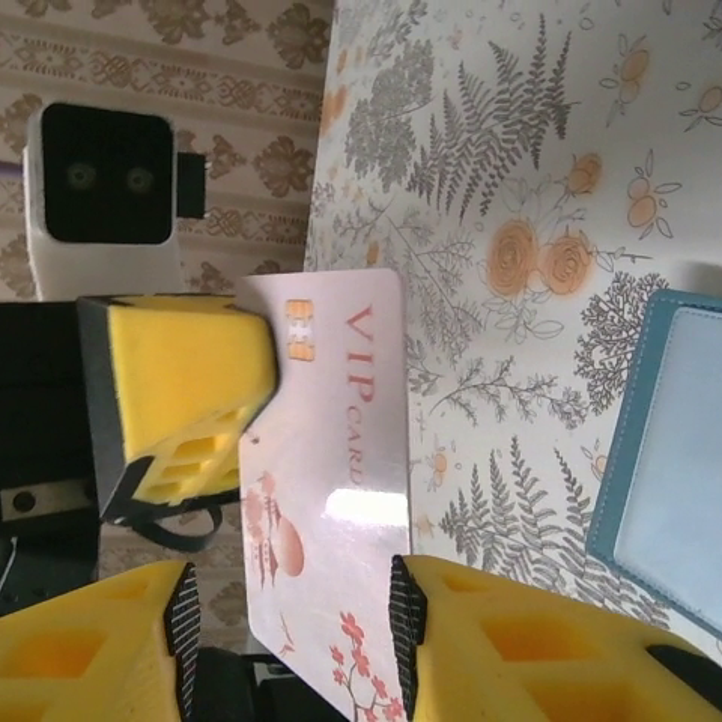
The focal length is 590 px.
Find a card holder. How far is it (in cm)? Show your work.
Location: (679, 515)
Opposite edges: (675, 292), (675, 608)
Apparent span = 608 - 292 = 316 px
Actual span ≈ 10.5 cm
Depth = focal length × actual span / apparent span = 590 × 10.5 / 316 = 19.6 cm
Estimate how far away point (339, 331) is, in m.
0.10
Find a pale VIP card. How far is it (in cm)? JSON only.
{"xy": [324, 488], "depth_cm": 11.1}
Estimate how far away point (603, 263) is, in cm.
24.5
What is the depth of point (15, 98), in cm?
59.1
